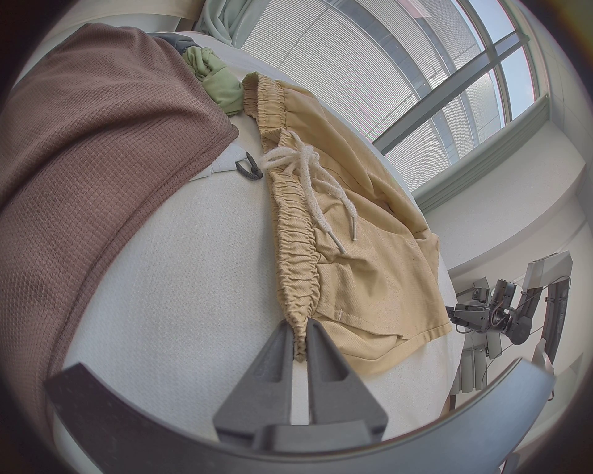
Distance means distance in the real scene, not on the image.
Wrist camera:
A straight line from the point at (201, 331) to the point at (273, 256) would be 60 millimetres long.
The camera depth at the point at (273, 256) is 103 millimetres.
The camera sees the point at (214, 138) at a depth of 93 millimetres.
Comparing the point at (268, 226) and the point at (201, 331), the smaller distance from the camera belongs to the point at (201, 331).
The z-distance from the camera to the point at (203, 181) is 95 millimetres.
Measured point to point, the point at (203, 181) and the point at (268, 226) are 55 millimetres apart.
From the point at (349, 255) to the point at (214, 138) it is 131 millimetres.
